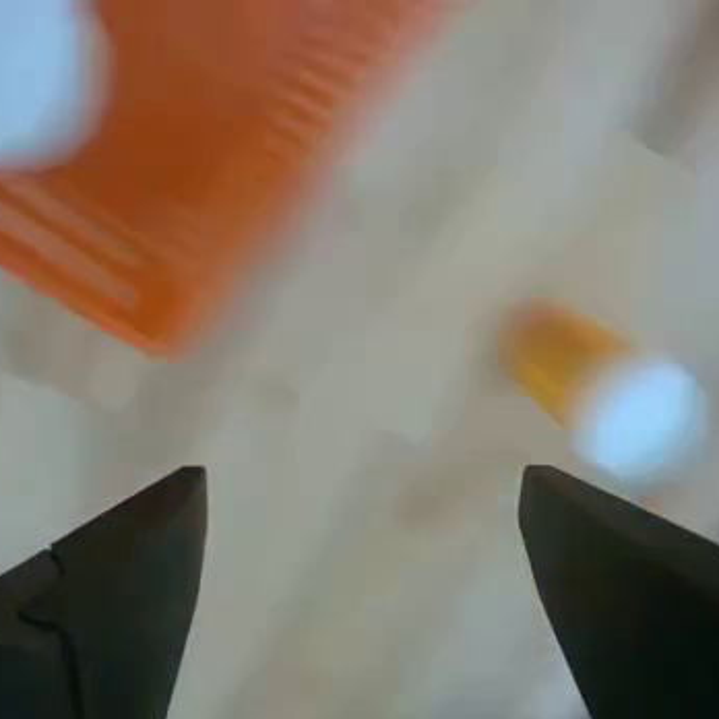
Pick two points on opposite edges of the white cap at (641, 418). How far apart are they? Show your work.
True span ~ 4.3 cm
Endpoints: (596, 464), (688, 372)
Span in pixels = sqrt((688 - 596)**2 + (464 - 372)**2) = 130 px
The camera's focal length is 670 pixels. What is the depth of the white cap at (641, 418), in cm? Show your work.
Depth = focal length * true span / span in pixels = 670 * 4.3 / 130 = 22.2 cm
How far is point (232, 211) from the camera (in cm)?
23.4
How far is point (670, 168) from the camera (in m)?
0.263
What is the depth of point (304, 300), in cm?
25.5
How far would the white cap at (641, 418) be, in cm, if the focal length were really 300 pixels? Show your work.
Depth = focal length * true span / span in pixels = 300 * 4.3 / 130 = 9.9 cm
